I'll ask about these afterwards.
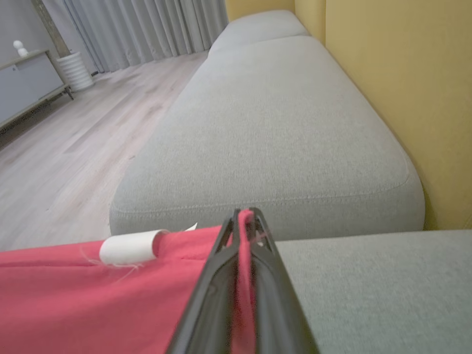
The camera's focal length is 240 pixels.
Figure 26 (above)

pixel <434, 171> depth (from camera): 14.3 inches
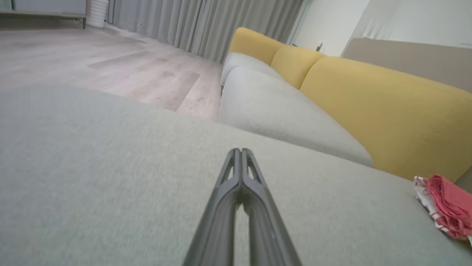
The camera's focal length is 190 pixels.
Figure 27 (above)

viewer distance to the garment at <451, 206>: 12.7 inches
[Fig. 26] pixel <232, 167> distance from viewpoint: 16.4 inches
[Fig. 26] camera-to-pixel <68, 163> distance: 55.6 inches
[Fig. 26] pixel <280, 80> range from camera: 26.6 inches
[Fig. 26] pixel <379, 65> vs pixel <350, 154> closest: pixel <350, 154>
